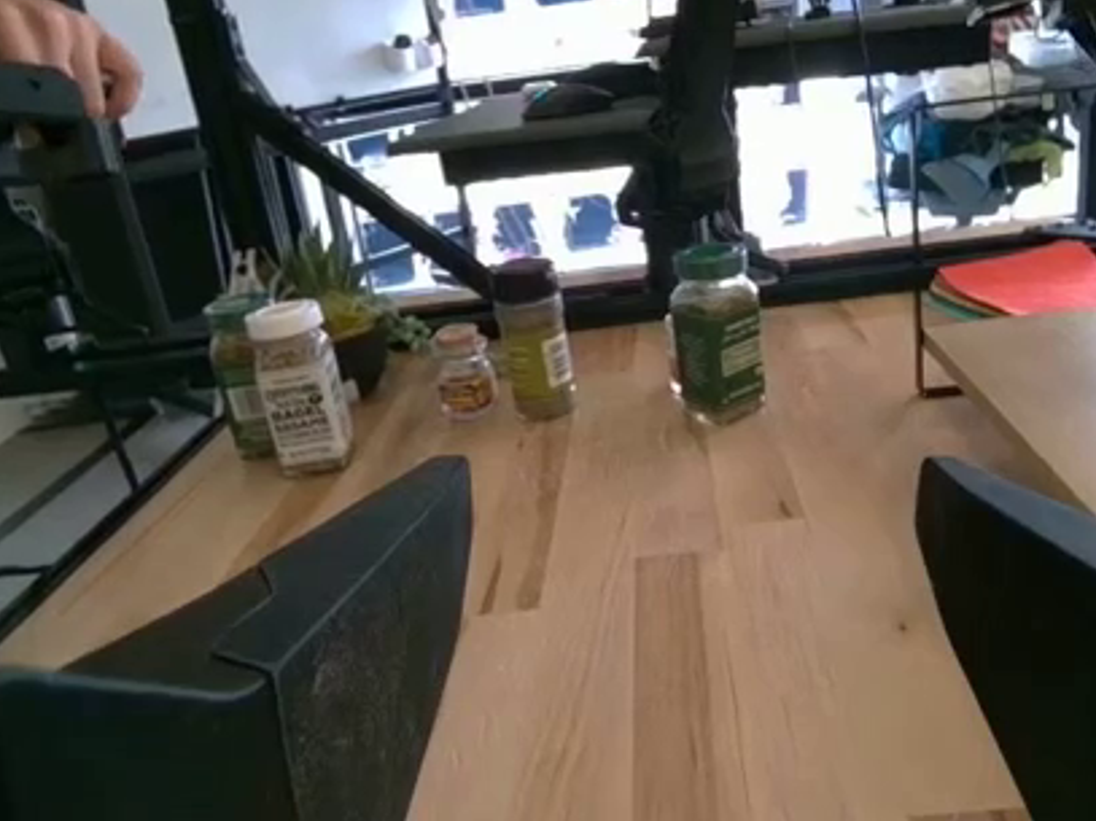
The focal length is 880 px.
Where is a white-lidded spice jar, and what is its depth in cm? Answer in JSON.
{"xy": [297, 380], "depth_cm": 54.9}
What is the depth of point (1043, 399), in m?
0.431
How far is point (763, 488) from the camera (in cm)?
47.5
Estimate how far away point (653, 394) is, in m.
0.612
